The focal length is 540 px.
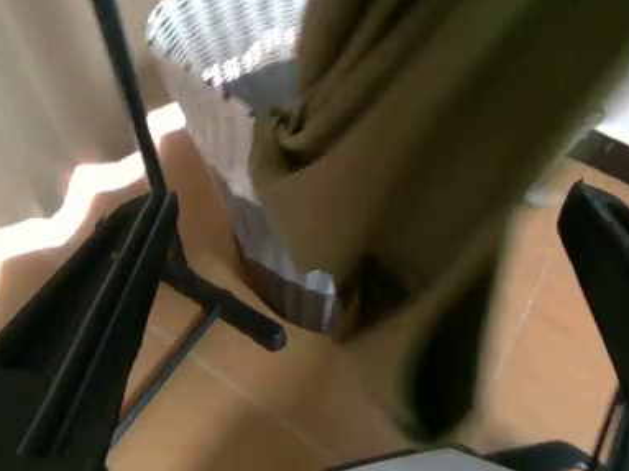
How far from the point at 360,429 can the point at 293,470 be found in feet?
0.37

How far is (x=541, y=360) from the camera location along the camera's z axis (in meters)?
0.87

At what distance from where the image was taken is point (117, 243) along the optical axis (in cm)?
12.1

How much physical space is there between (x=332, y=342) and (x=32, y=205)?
0.49m

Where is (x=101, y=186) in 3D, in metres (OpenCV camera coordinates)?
(-0.345, -0.081, 0.872)

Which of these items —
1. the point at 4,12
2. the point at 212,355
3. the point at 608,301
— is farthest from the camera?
the point at 212,355

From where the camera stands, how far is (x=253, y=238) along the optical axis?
0.71 metres

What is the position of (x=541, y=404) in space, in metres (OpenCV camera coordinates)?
(0.358, 0.266, 0.829)

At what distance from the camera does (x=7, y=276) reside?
0.80 meters

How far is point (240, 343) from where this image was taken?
839 mm

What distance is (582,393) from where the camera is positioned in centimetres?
84.4

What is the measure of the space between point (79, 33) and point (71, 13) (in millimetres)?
29

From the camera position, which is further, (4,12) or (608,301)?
(4,12)

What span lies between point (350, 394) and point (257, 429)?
148 mm

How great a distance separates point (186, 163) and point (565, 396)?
74.9 cm

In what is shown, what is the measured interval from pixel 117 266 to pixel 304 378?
29.01 inches

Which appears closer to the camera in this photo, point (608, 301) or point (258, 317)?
point (608, 301)

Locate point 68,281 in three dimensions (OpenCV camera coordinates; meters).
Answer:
(-0.051, 0.009, 0.112)

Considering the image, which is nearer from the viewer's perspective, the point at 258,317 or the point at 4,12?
the point at 4,12

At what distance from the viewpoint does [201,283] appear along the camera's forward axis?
85.5 cm

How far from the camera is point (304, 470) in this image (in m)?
0.75

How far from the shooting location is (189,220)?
36.22 inches

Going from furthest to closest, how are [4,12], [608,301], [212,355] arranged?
[212,355], [4,12], [608,301]
